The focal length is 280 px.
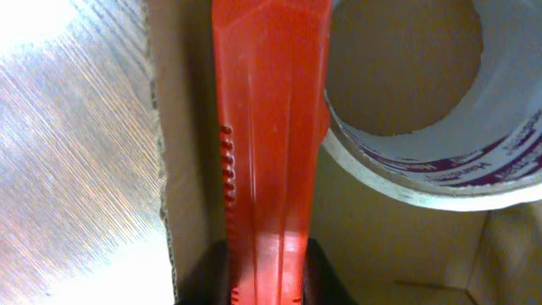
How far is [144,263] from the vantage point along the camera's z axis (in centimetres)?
19.5

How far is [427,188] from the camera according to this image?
7.6 cm

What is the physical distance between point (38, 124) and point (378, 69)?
20.6 cm

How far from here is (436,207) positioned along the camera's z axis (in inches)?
2.95

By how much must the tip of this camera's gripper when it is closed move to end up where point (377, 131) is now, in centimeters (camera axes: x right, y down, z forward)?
(5.8, -4.5, 5.1)

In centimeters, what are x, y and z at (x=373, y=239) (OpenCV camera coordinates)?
(6.3, 5.3, 16.5)

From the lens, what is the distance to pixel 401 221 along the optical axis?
159 mm

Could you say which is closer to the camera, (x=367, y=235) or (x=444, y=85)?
(x=444, y=85)

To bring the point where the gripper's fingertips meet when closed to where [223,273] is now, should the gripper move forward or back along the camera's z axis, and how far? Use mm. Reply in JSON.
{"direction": "back", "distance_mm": 17}

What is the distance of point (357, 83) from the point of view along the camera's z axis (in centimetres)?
14.0

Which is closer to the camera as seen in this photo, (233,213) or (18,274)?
(233,213)

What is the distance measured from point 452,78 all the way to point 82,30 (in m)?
0.20

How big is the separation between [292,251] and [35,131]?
18.9 centimetres

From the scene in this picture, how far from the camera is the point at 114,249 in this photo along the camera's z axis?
7.69 inches

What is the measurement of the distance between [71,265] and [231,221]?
0.20 meters

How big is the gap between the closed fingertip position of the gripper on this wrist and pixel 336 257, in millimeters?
93

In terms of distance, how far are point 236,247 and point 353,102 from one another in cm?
9.9

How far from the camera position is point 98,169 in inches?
6.96

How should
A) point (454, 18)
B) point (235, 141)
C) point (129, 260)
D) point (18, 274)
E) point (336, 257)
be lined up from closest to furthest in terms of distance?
point (235, 141) → point (454, 18) → point (336, 257) → point (129, 260) → point (18, 274)

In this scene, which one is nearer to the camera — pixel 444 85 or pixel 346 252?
pixel 444 85

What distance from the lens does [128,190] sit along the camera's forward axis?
178mm

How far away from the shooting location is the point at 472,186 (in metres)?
0.07

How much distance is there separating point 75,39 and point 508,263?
261mm

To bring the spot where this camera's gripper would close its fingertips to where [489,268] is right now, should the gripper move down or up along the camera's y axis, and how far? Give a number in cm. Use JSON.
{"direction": "down", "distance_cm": 3.1}

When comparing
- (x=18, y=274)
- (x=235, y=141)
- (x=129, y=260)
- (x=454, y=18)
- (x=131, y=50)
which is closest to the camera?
(x=235, y=141)

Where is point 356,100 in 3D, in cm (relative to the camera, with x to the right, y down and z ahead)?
(4.6, -2.7, 14.3)

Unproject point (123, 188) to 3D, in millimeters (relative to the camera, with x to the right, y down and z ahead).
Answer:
(-95, 24, 179)
